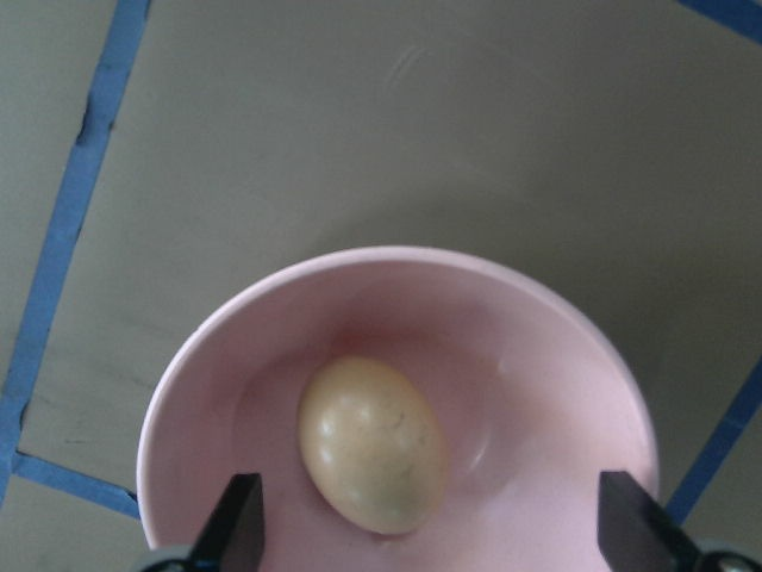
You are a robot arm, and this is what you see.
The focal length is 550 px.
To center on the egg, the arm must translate left.
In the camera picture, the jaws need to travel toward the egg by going up.
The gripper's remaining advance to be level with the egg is 9mm.
